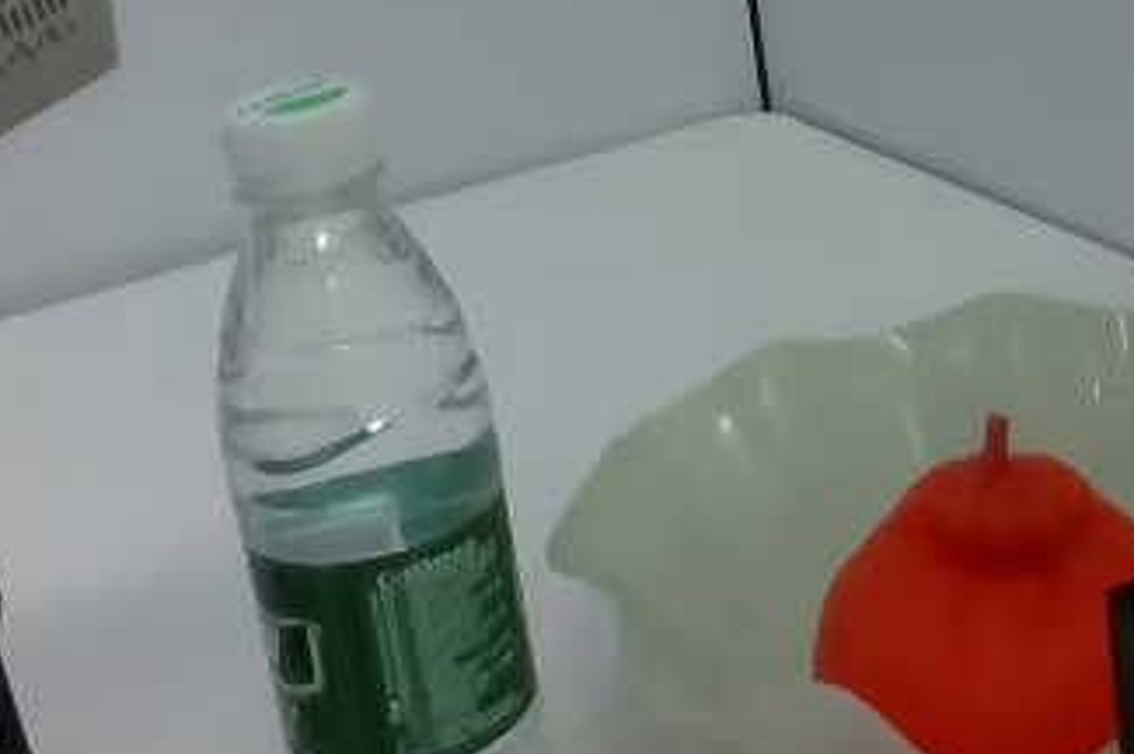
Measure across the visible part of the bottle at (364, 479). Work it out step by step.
Real span ≈ 5.7 cm
Edge pixels: (236, 503), (497, 455)
Apparent span = √((497 - 236)² + (503 - 455)²) = 265 px
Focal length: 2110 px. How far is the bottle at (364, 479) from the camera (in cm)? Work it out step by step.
Distance from the camera = focal length · real span / apparent span = 2110 · 5.7 / 265 = 45.4 cm
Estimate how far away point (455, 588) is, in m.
0.46
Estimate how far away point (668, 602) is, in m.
0.52
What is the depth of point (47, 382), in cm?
80.1
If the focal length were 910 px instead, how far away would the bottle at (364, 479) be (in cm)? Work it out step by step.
Distance from the camera = focal length · real span / apparent span = 910 · 5.7 / 265 = 19.6 cm
